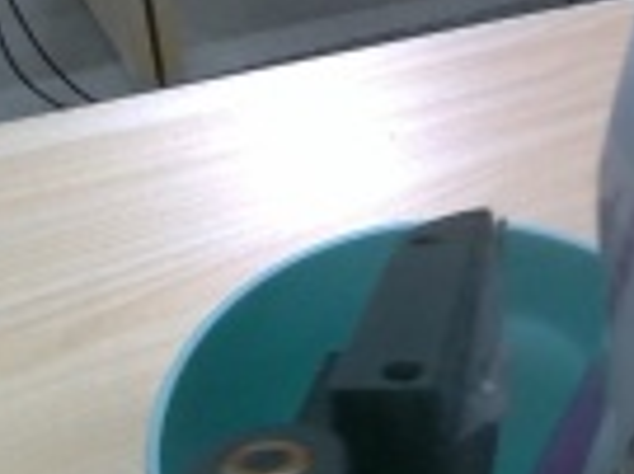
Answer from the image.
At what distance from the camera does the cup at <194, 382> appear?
15.8 centimetres
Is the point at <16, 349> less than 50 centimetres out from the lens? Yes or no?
yes
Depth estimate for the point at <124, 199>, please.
34.8 centimetres
